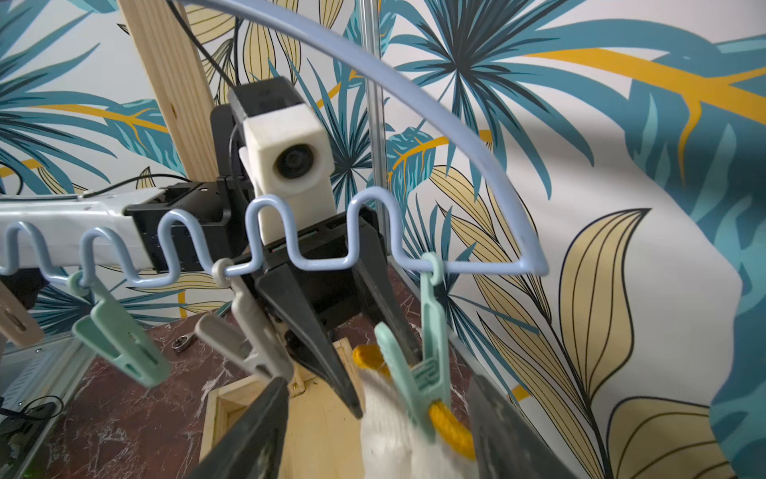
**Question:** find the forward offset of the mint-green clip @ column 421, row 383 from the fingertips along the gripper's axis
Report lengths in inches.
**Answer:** Roughly 0.8 in ahead of the tips.

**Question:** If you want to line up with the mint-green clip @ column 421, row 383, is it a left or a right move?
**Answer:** Going by the photo, right.

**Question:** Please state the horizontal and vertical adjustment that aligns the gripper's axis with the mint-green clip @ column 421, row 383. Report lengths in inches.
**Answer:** You'd move 0.8 in to the right and 0.9 in down.

